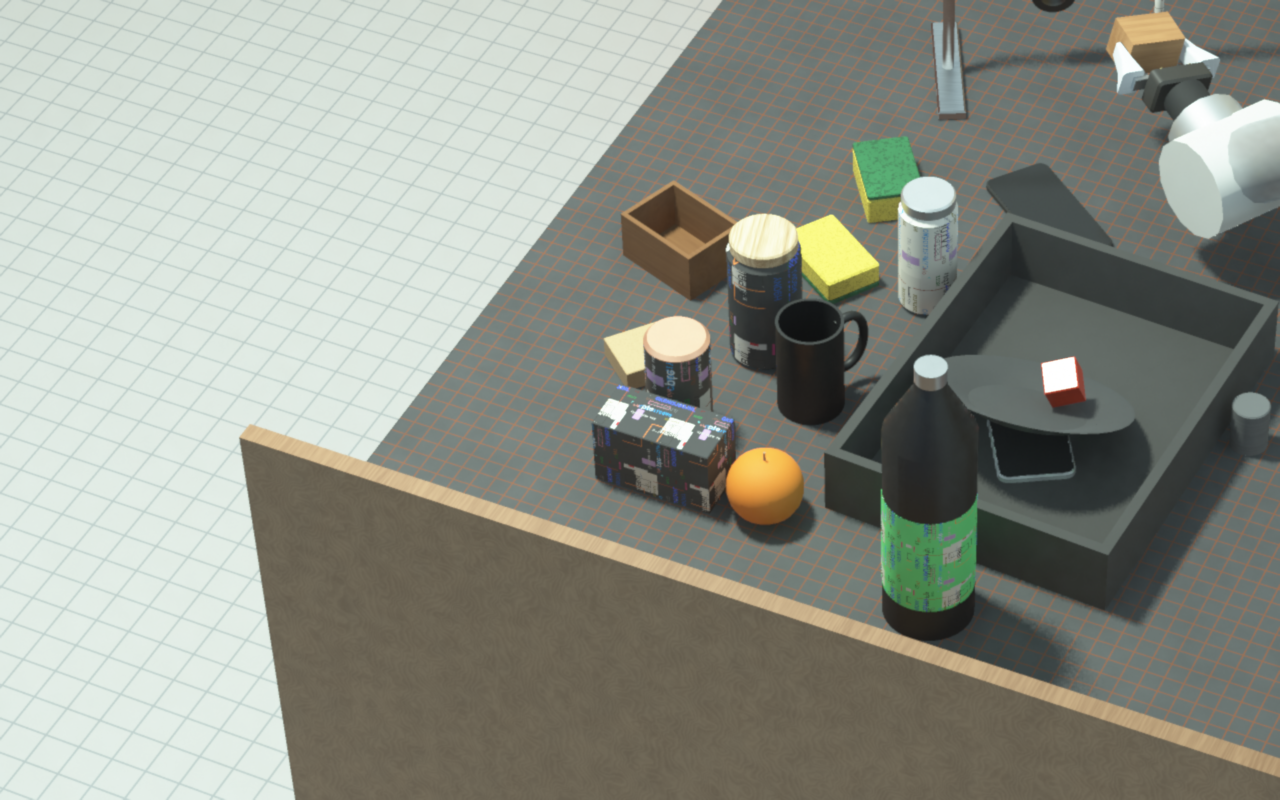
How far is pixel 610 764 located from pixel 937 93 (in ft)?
3.099

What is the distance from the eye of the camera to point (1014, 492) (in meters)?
3.846

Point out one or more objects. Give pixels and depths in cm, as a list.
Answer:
- sponge [883,175]: 415.2 cm

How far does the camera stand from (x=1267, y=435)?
3.867 metres

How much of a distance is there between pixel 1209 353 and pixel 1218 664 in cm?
42.6

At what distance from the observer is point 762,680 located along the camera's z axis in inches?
139.78

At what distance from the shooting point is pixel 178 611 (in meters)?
4.985

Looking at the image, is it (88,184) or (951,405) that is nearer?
(951,405)

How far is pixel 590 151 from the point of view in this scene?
18.431 ft

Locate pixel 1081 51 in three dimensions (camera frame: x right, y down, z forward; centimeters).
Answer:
(48.8, -38.5, 435.1)

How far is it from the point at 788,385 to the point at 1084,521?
1.069 feet

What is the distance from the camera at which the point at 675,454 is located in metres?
3.811

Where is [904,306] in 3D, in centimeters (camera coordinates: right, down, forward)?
(27.2, -9.6, 404.6)

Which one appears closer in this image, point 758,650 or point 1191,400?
point 758,650

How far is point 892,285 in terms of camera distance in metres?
4.081

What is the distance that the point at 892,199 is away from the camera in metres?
4.135

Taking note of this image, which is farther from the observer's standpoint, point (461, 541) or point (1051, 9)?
point (1051, 9)

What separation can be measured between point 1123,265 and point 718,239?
16.35 inches
